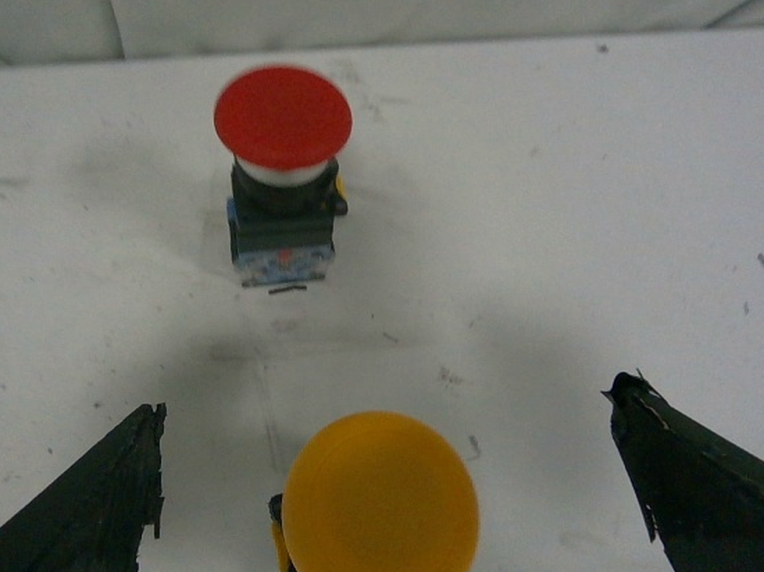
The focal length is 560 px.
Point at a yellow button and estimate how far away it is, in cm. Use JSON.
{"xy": [379, 499], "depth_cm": 10.4}
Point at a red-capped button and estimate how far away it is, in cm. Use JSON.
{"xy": [284, 120], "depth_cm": 15.4}
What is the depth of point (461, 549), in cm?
10.1
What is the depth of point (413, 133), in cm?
25.8
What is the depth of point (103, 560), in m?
0.079
